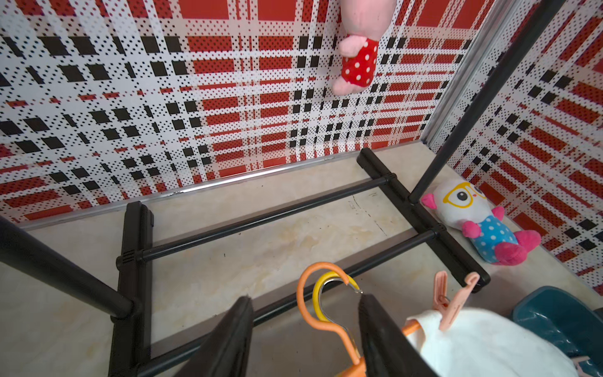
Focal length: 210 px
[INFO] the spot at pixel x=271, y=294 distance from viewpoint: 37 centimetres
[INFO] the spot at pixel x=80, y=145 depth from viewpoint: 38 centimetres
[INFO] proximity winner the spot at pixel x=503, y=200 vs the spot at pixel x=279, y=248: The spot at pixel x=279, y=248
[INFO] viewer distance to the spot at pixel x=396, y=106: 64 centimetres
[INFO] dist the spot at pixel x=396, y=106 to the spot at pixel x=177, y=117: 58 centimetres
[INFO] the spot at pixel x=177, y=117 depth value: 42 centimetres
